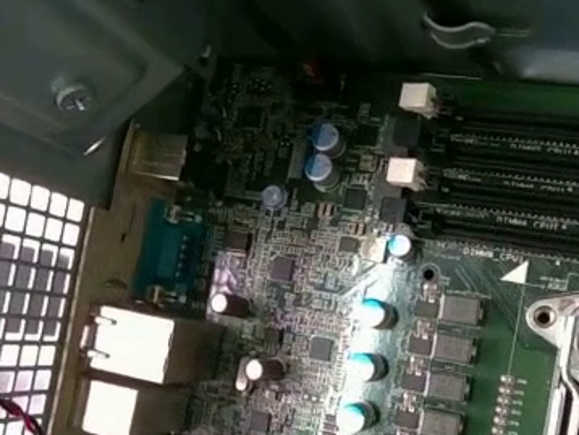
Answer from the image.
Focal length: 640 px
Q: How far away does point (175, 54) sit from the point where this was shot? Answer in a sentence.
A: The distance from the camera to point (175, 54) is 6.0 inches.
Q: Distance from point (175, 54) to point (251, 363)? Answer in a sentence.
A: Going straight from point (251, 363) to point (175, 54) covers 3.2 inches.
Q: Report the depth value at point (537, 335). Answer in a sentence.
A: Point (537, 335) lies at roughly 6.3 inches from the camera.
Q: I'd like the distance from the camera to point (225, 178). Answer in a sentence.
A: In this image, the depth of point (225, 178) is roughly 7.9 inches.
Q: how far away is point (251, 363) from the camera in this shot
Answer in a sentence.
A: In camera coordinates, point (251, 363) has a depth of 6.9 inches.
